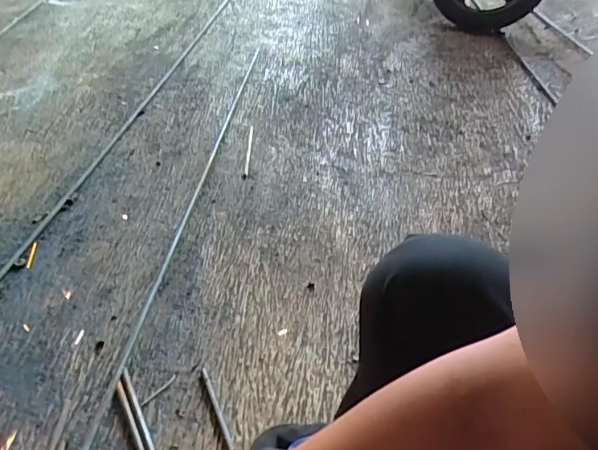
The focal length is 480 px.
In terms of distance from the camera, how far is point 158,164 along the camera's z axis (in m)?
1.28

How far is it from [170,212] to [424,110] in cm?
84.2

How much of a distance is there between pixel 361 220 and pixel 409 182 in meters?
0.20

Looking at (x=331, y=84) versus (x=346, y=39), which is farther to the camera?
(x=346, y=39)

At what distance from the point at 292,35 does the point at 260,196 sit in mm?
1025

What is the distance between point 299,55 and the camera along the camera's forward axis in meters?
1.83

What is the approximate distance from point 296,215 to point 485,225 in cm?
44.0

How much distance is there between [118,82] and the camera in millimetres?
1612

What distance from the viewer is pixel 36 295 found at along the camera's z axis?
3.106 feet

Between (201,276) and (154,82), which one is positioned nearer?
(201,276)

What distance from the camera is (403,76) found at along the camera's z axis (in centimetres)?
165.5

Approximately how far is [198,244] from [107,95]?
2.626 feet

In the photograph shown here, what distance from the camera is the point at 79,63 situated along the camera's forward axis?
1748mm

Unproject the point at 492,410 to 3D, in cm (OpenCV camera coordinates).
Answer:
(11.0, 10.6, 27.4)

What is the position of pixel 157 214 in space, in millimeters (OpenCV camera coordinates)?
(-330, -24, 1129)

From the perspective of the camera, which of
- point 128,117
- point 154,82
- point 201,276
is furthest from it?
point 154,82

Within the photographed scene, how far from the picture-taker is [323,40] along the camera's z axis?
1.96 meters

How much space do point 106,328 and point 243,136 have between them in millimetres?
692

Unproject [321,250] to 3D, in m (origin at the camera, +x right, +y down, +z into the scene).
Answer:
(0.048, 0.056, 1.047)

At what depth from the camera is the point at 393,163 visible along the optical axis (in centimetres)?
129.8

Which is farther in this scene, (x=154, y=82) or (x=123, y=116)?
(x=154, y=82)

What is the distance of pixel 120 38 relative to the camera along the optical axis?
189.1cm

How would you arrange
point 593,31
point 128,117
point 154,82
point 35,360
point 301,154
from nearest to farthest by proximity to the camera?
point 35,360 < point 301,154 < point 128,117 < point 154,82 < point 593,31
